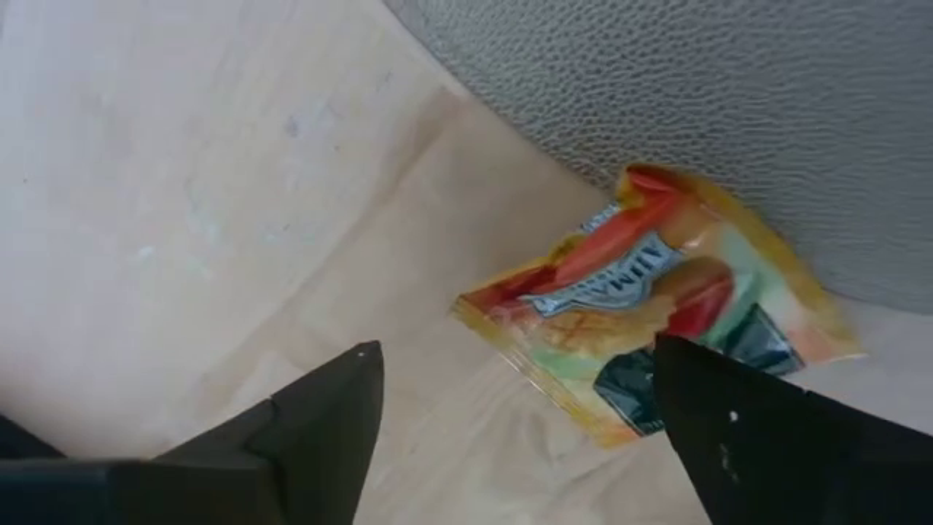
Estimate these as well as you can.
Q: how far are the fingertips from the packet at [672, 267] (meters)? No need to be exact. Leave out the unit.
0.04

